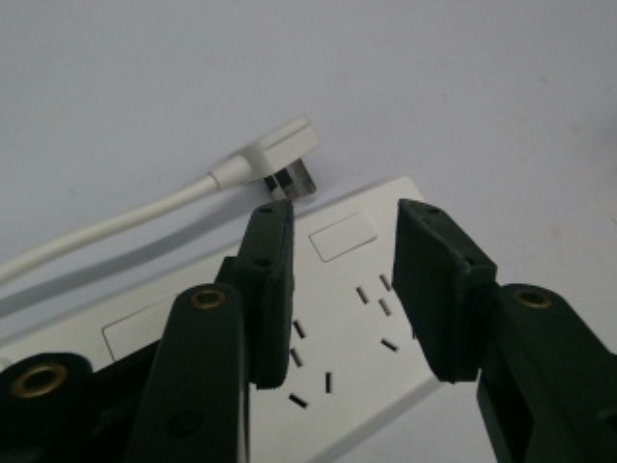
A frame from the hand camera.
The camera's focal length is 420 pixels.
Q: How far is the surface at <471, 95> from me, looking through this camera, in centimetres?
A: 27.2 centimetres or so.
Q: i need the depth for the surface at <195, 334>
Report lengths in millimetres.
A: Maybe 66 millimetres.
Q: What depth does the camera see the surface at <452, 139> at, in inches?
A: Close to 10.0 inches.
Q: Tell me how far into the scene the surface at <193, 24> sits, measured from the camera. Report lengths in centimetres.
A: I'd say 24.4 centimetres.
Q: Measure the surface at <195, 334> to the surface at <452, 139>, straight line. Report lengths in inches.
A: Roughly 9.0 inches.
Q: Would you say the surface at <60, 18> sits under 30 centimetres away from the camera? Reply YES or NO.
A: YES
